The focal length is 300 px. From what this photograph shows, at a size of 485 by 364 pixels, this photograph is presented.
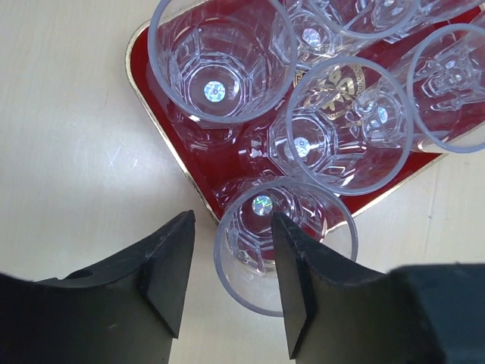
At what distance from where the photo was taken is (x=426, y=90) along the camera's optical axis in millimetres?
206

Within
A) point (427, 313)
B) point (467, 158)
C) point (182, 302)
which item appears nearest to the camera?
point (427, 313)

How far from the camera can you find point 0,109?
0.569 feet

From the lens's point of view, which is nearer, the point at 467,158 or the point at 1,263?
the point at 1,263

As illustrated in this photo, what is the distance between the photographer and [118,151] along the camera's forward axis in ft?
0.605

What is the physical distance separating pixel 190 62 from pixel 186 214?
0.096 metres

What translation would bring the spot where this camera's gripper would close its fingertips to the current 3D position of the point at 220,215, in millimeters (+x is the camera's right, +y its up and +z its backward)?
(-9, -2, -35)

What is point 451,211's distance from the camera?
0.739 ft

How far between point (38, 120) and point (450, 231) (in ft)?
0.970

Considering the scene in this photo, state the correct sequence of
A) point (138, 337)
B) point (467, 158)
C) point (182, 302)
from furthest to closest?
1. point (467, 158)
2. point (182, 302)
3. point (138, 337)

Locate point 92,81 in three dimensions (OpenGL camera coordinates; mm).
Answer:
(-94, 65, -182)

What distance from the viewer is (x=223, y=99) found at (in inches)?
7.19

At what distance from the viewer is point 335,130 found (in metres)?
0.200

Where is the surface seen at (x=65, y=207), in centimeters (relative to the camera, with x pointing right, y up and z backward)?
(-10.9, -1.3, -18.0)

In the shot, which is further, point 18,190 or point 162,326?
point 18,190

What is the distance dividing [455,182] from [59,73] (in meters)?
0.286

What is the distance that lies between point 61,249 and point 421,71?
0.864ft

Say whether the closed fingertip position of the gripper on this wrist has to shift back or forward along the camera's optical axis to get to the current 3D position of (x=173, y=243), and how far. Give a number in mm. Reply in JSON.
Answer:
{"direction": "back", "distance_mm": 44}

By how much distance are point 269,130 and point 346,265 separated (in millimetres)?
128

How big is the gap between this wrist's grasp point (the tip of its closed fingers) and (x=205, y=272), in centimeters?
6.3

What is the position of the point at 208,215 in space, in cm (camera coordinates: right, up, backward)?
(-2.3, -1.9, -19.4)

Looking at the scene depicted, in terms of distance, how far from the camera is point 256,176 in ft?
0.638

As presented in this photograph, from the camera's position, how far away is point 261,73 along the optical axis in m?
0.180

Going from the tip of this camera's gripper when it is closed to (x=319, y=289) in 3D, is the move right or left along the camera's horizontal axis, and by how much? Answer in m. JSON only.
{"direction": "right", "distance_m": 0.021}

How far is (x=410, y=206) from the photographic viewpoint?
21.9cm

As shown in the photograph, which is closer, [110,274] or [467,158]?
[110,274]

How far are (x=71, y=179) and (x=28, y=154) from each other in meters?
0.029
